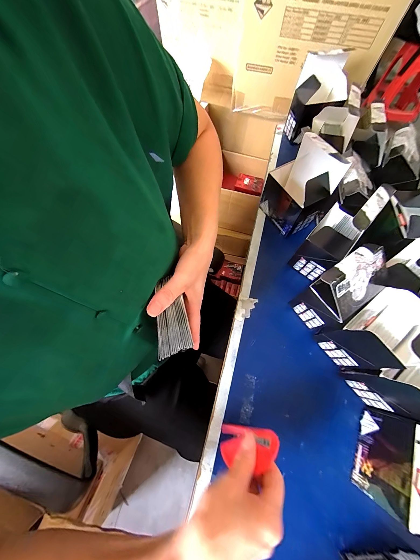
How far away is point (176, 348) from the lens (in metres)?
0.238

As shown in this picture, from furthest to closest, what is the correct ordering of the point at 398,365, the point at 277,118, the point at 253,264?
1. the point at 277,118
2. the point at 253,264
3. the point at 398,365

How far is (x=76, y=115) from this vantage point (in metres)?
0.154

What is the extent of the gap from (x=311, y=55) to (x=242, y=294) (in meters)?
0.604

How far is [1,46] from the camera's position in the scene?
11.7cm

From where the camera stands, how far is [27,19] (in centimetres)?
12.4

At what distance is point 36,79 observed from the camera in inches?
5.17

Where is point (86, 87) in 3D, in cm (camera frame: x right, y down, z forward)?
(-9.3, -14.6, 15.5)

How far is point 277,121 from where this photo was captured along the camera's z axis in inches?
26.29

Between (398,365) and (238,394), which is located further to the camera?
(238,394)

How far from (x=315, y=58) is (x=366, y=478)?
2.752ft

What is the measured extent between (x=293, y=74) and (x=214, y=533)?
90.5cm

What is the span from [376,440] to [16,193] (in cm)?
49.1

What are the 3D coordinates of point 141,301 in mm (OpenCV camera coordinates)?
(-79, 24, 235)

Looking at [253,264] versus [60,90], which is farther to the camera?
[253,264]

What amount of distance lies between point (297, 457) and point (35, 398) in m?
0.354

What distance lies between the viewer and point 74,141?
155 mm

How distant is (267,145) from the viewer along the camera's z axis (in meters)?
0.755

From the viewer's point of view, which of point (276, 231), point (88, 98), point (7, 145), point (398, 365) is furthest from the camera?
point (276, 231)

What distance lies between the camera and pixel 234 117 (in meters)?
0.709

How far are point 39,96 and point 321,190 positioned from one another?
42.9cm

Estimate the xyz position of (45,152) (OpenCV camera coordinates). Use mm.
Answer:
(-111, -86, 139)

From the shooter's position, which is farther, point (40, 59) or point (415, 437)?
point (415, 437)
